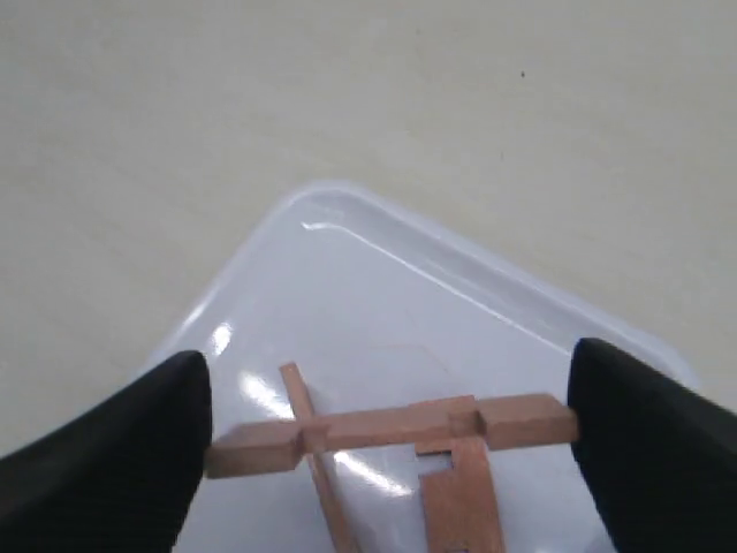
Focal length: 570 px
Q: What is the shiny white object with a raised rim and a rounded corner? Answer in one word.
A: Tray
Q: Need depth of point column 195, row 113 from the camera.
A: approximately 0.311 m
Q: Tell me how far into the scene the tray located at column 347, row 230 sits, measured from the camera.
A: approximately 0.268 m
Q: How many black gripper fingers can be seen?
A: There are two black gripper fingers.
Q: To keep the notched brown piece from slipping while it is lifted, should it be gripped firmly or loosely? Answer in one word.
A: Firmly
